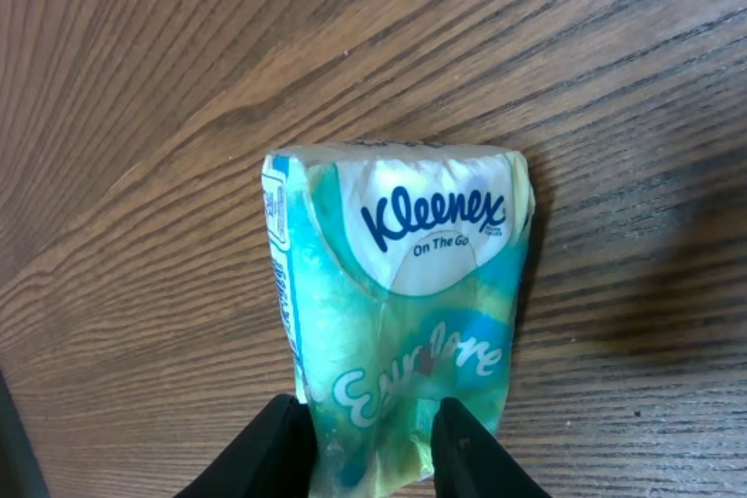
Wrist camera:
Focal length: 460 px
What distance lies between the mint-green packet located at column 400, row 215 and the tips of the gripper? Looks like 1.8 inches.
